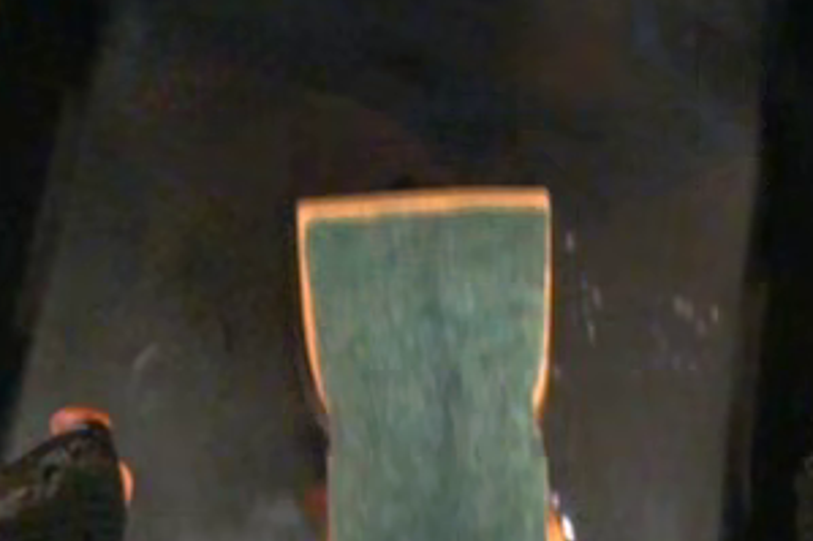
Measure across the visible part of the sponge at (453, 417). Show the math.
Real span ≈ 4.6 cm
Edges: (322, 425), (542, 412)
Span in the image = √((542 − 322)² + (425 − 412)²) = 220 px
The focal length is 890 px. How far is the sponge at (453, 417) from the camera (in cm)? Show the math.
Distance = focal length × real span / span in the image = 890 × 4.6 / 220 = 18.6 cm
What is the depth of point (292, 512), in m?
0.205
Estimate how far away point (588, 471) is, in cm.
21.2
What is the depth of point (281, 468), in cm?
20.6
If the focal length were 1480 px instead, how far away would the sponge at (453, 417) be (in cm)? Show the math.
Distance = focal length × real span / span in the image = 1480 × 4.6 / 220 = 30.9 cm
